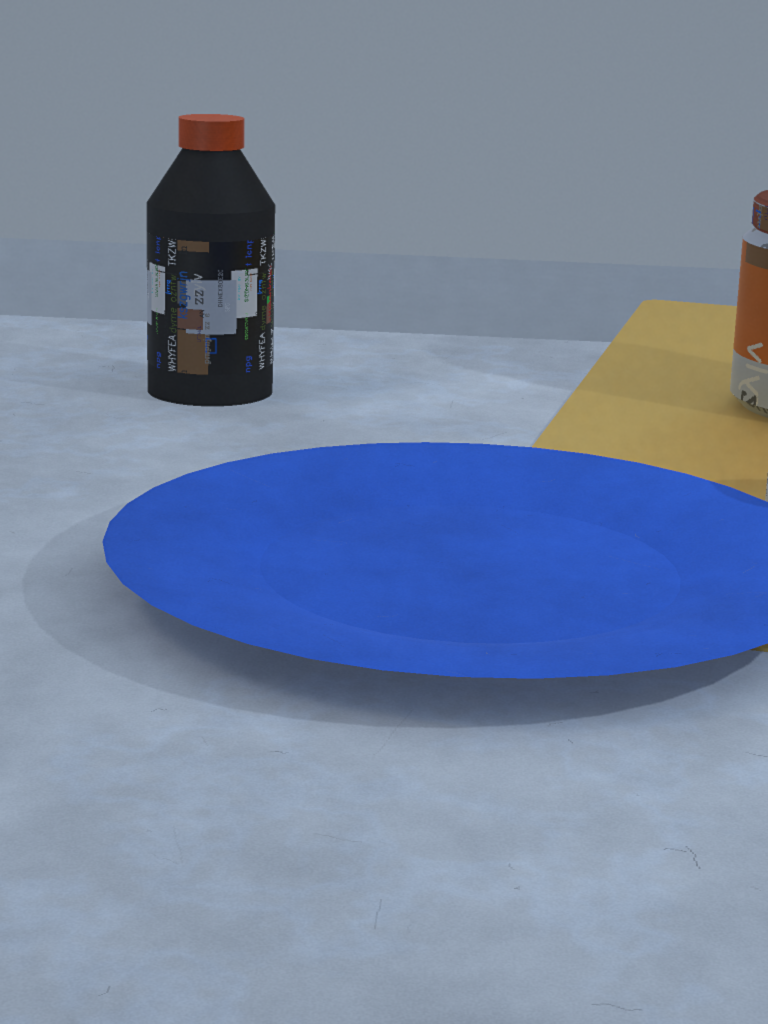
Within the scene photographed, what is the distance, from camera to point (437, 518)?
0.758 m

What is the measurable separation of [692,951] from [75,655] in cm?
24.1

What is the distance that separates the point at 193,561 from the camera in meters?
0.682

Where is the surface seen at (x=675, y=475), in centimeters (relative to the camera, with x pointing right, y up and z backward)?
(11.4, 1.4, -78.8)

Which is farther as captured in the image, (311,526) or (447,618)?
(311,526)

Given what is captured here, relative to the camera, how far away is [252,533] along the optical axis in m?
0.726

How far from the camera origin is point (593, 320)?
471.3cm

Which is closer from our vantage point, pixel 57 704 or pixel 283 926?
pixel 283 926

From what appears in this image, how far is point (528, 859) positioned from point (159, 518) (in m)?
0.257

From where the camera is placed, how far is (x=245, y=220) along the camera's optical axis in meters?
0.907

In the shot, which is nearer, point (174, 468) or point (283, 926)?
point (283, 926)

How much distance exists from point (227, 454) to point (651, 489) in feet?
0.609

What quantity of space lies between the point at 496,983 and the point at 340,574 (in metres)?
0.261

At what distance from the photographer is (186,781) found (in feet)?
1.786

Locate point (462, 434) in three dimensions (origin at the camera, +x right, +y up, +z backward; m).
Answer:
(0.035, 0.034, -0.894)

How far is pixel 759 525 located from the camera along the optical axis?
734 mm

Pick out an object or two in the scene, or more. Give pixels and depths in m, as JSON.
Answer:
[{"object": "bottle", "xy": [210, 271], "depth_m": 0.908}]

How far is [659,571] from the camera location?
70.7cm
